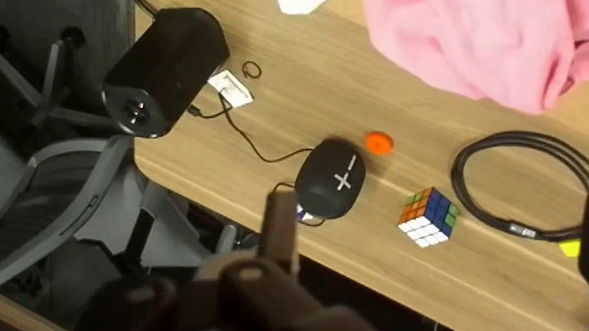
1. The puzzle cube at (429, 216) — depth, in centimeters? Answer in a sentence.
The range from the camera to the puzzle cube at (429, 216) is 98.3 centimeters.
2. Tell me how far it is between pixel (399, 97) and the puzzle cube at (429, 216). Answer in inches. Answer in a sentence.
The puzzle cube at (429, 216) lies at a distance from pixel (399, 97) of about 7.9 inches.
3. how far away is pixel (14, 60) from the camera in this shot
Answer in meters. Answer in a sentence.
The distance between the lens and pixel (14, 60) is 2.807 meters.
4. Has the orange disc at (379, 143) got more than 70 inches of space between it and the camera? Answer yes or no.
no
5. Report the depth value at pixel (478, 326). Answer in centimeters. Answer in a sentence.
From where the picture was taken, pixel (478, 326) is about 125.2 centimeters away.
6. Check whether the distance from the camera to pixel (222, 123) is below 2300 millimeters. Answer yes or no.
yes
